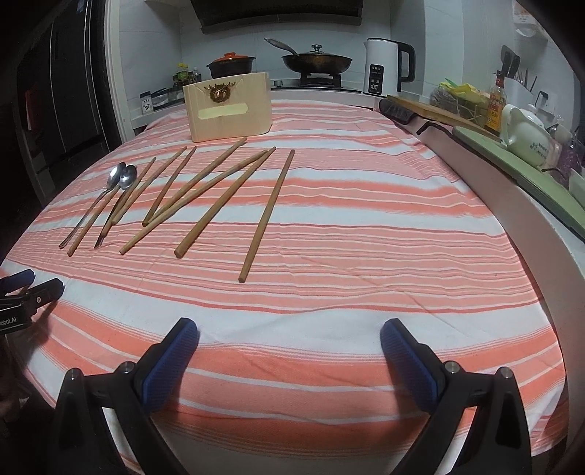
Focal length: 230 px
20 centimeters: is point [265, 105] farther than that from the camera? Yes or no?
Yes.
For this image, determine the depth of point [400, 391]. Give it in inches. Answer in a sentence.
Measured from the camera, point [400, 391] is 3.3 inches away.
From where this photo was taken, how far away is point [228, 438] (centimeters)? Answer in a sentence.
Measured from the camera, point [228, 438] is 7.0 centimeters away.
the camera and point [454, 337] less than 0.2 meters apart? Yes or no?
Yes.
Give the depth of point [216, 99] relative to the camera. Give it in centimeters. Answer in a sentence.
The depth of point [216, 99] is 32.5 centimeters.
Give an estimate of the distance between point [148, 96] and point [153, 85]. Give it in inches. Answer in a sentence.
In the real scene, point [148, 96] and point [153, 85] are separated by 6.7 inches, point to point.
